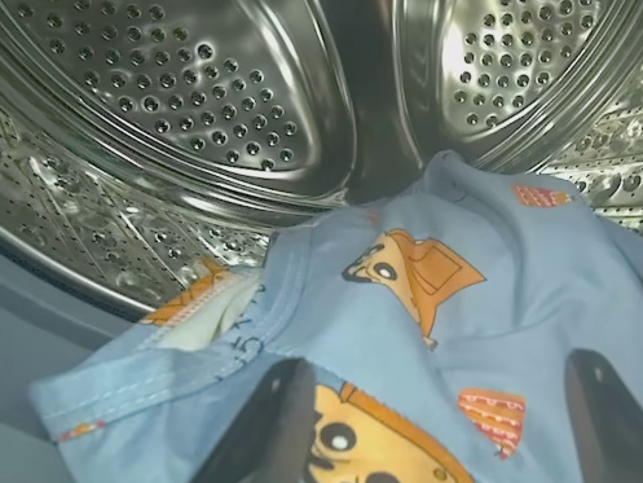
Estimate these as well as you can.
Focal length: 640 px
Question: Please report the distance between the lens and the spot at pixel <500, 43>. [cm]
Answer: Around 41.7 cm.

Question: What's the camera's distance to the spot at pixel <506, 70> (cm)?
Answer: 42.3 cm, roughly.

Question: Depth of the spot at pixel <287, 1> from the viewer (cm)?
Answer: 41.2 cm from the camera.

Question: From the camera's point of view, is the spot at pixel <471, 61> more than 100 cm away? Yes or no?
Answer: no

